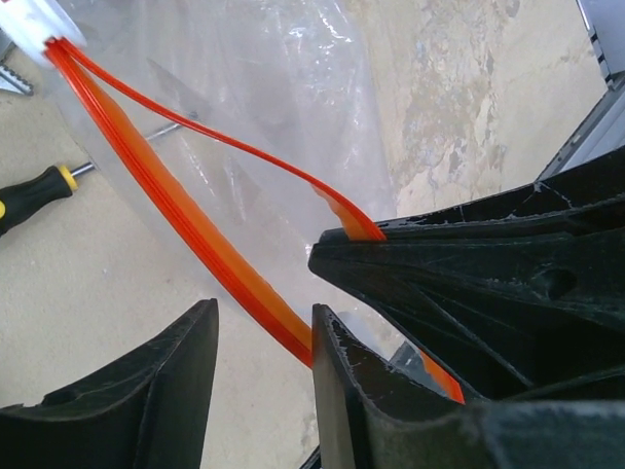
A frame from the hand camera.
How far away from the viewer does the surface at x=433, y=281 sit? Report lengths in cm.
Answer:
It's about 13.8 centimetres away.
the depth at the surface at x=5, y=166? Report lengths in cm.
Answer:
Looks like 26.0 centimetres.
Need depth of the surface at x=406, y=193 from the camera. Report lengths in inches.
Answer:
Looks like 16.8 inches.
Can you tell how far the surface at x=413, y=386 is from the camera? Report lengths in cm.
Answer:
It's about 8.1 centimetres away.
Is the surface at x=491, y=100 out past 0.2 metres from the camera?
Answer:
Yes
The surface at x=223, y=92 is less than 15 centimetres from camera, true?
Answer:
No
